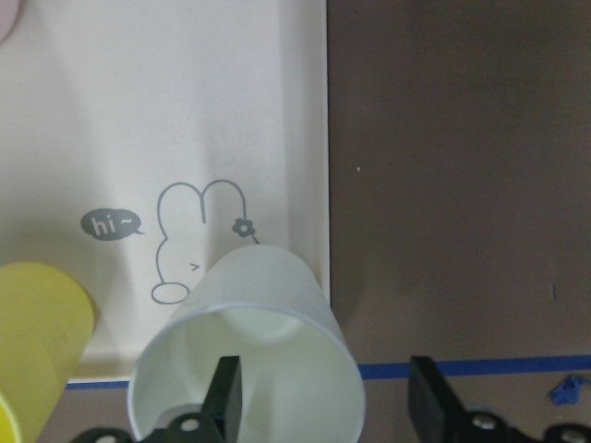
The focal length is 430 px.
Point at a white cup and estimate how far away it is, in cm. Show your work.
Position in the image: (270, 285)
Opposite edges: (150, 343), (344, 343)
Size in pixels = 344 - 150 = 194 px
Actual size: about 6.2 cm
Depth = focal length * actual size / size in pixels = 430 * 6.2 / 194 = 13.7 cm
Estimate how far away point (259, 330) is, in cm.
22.0
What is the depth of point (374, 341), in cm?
22.8
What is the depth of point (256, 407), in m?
0.181
